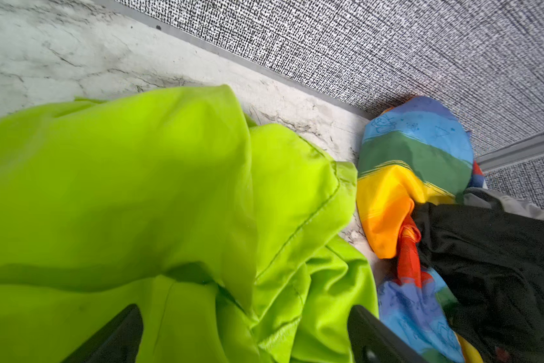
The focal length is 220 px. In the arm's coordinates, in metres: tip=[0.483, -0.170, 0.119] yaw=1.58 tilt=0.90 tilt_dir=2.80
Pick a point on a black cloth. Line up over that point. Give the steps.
Black cloth: at (484, 247)
Where the gripper would land: (190, 299)
Error right in the image ≈ 0.369 m
Error up in the image ≈ 0.052 m
Image right, in the arm's axes = (cos(yaw), sin(yaw)) = (cos(1.58), sin(1.58)) = (-0.009, 1.000)
Image up, in the arm's axes = (-sin(yaw), cos(yaw)) = (-1.000, -0.009)
Move = error right × image right + error up × image up = 0.369 × (-0.009, 1.000) + 0.052 × (-1.000, -0.009) = (-0.055, 0.369) m
Target = tip + move = (0.483, -0.170) + (-0.055, 0.369) = (0.428, 0.199) m
Distance to move = √((-0.055)² + 0.369²) = 0.373 m
Lined up before the move (within 0.02 m)? 0.373 ≥ 0.02, so no
